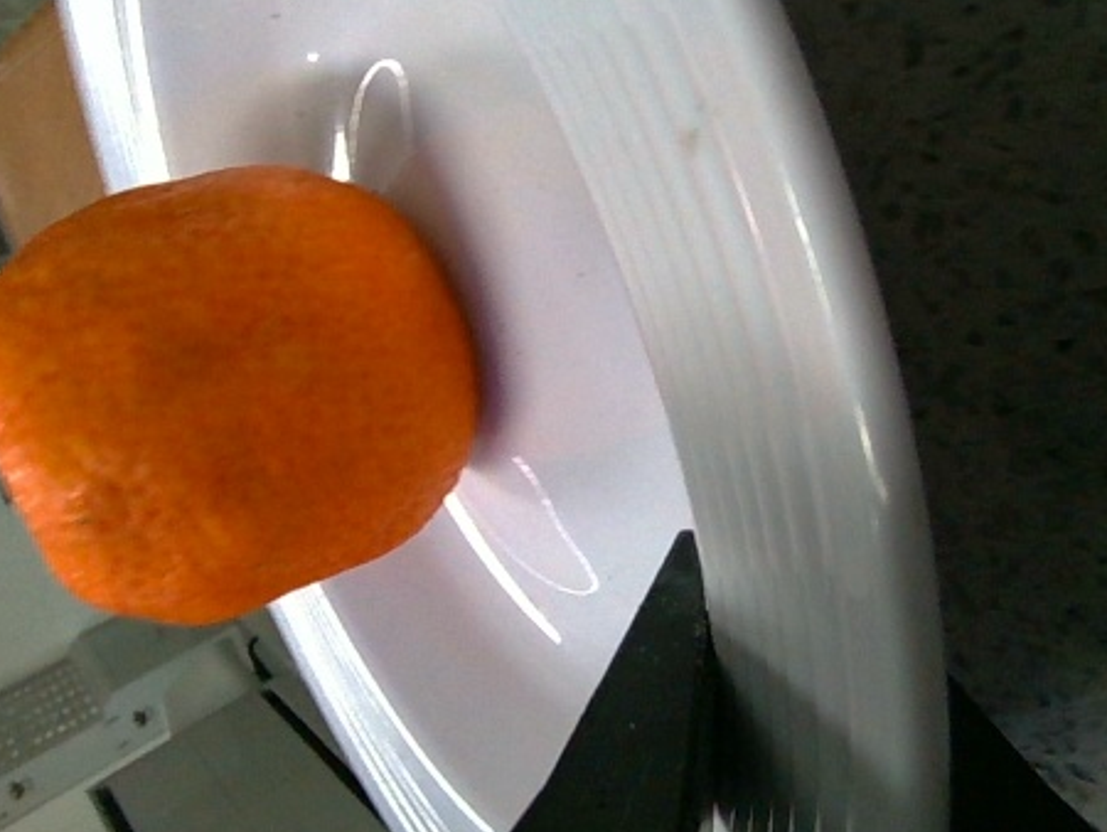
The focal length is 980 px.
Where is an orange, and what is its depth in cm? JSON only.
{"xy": [225, 387], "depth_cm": 12.9}
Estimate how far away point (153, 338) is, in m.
0.127
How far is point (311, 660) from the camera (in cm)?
23.1
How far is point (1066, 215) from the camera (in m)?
0.086
